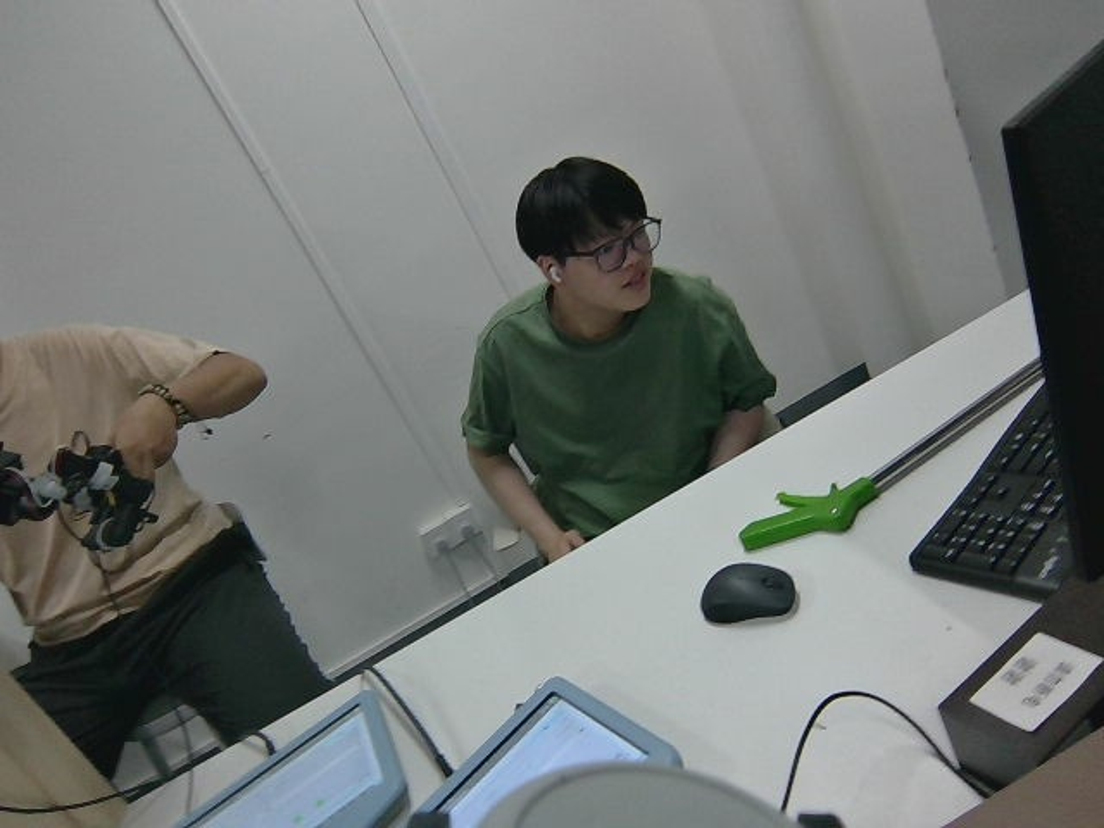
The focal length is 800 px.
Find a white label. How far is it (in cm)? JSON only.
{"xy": [1044, 673], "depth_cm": 56.8}
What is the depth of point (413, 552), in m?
2.377
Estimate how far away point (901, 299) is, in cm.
219.6
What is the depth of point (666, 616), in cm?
92.3
